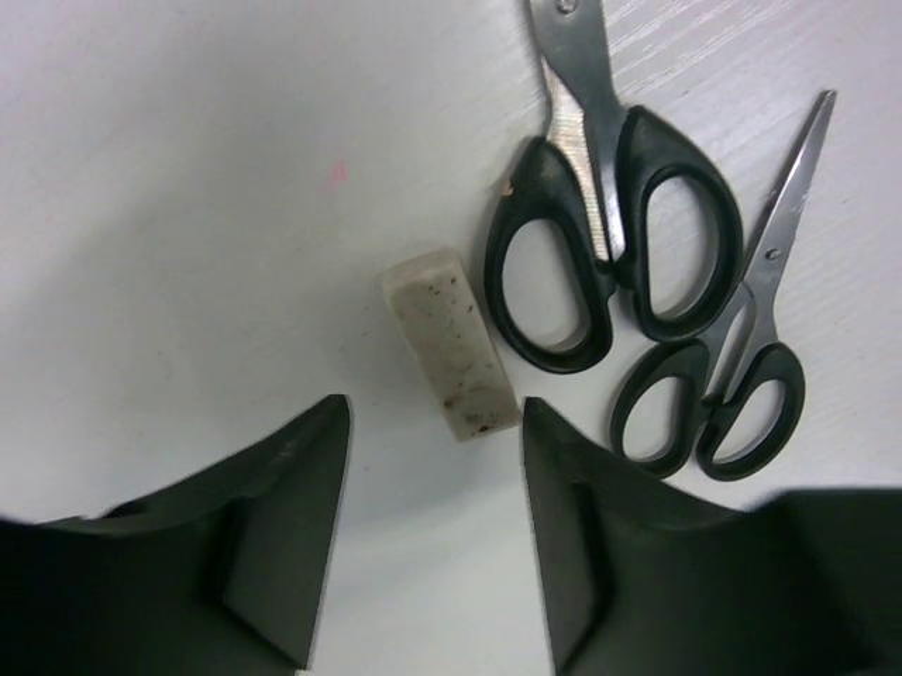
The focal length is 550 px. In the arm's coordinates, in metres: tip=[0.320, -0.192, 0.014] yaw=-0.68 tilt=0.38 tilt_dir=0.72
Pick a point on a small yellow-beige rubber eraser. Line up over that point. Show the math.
Small yellow-beige rubber eraser: pixel (427, 289)
Spot straight below the gripper: (432, 399)
Error right in the image ≈ 0.000 m
Error up in the image ≈ 0.033 m
Image right, in the arm's axes = (cos(yaw), sin(yaw)) = (cos(-0.68), sin(-0.68)) = (0.778, -0.629)
Image up, in the arm's axes = (-sin(yaw), cos(yaw)) = (0.629, 0.778)
Move = error right · image right + error up · image up = 0.000 · (0.778, -0.629) + 0.033 · (0.629, 0.778) = (0.021, 0.026) m
New position = tip + move = (0.320, -0.192) + (0.021, 0.026) = (0.341, -0.166) m
Length of the move = √(0.021² + 0.026²) = 0.033 m
Already lined up (within 0.02 m)? 0.033 ≥ 0.02, so no
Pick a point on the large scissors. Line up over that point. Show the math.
Large scissors: pixel (587, 176)
Spot straight below the gripper: (432, 399)
Error right in the image ≈ 0.039 m
Error up in the image ≈ 0.058 m
Image right, in the arm's axes = (cos(yaw), sin(yaw)) = (cos(-0.68), sin(-0.68)) = (0.778, -0.629)
Image up, in the arm's axes = (-sin(yaw), cos(yaw)) = (0.629, 0.778)
Move = error right · image right + error up · image up = 0.039 · (0.778, -0.629) + 0.058 · (0.629, 0.778) = (0.067, 0.021) m
New position = tip + move = (0.320, -0.192) + (0.067, 0.021) = (0.387, -0.171) m
Length of the move = √(0.067² + 0.021²) = 0.070 m
Already lined up (within 0.02 m)? 0.070 ≥ 0.02, so no
